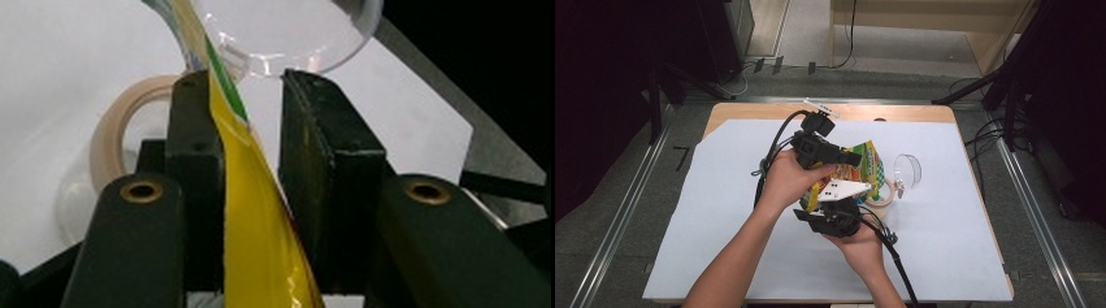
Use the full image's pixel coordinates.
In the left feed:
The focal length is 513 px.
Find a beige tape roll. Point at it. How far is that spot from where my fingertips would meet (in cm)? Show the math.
Where the fingertips would meet: pixel (245, 115), depth ~ 11.2 cm
Beige tape roll: pixel (118, 132), depth ~ 21.3 cm
Forward = object depth - fingertip depth = 21.3 - 11.2 = 10.1 cm
Right of the fingertips ~ -4.4 cm
Down from the fingertips ~ 0.9 cm
Total distance = sqrt(forward**2 + right**2 + down**2) = sqrt(10.1**2 + (-4.4)**2 + 0.9**2) = 11.1 cm
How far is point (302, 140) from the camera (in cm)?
9.2
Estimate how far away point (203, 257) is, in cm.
8.2
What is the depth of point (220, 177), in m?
0.081
